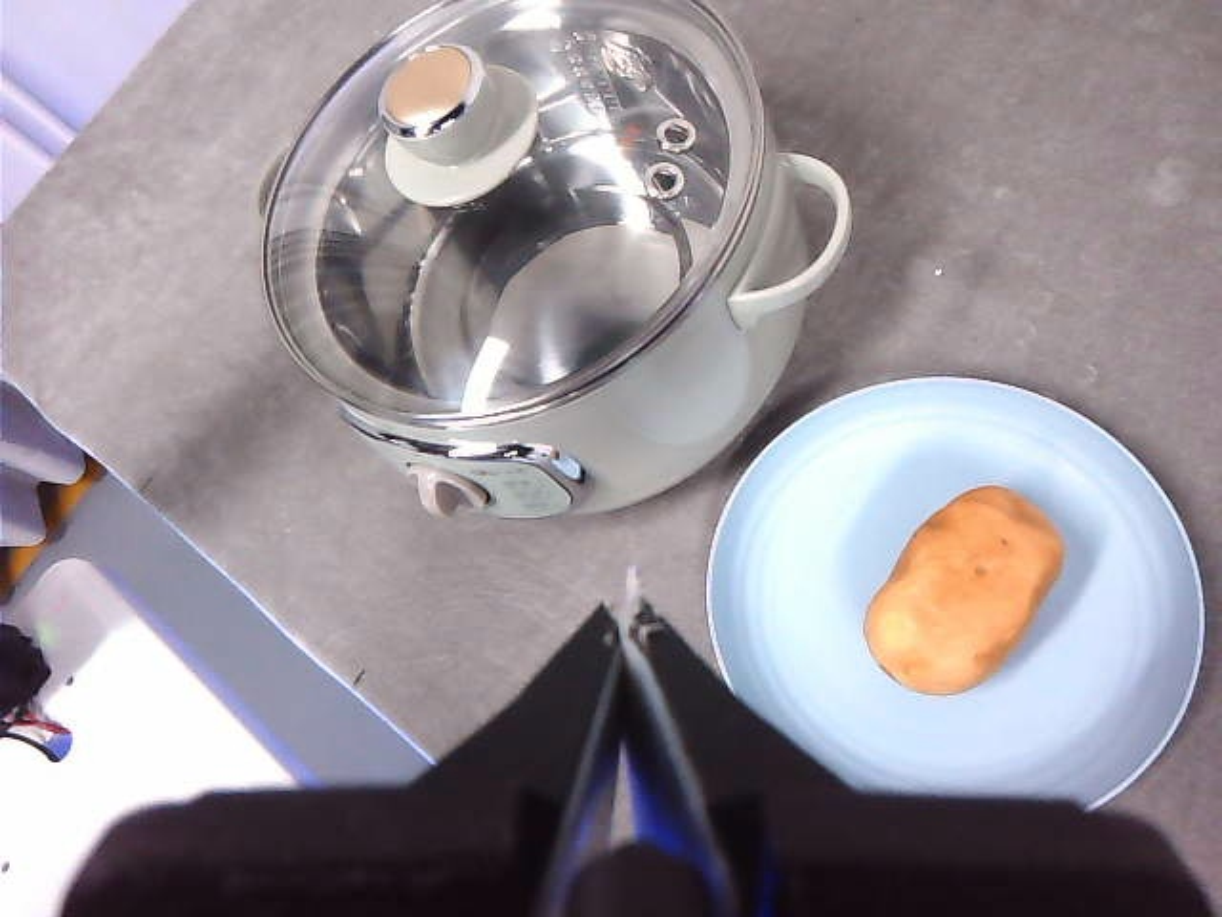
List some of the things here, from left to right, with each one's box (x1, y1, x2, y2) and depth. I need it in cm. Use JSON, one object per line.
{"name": "white electric cooking pot", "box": [263, 0, 850, 518], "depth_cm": 51.2}
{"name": "light blue plate", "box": [708, 378, 1205, 806], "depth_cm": 36.1}
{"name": "potato", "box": [865, 485, 1064, 695], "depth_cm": 34.0}

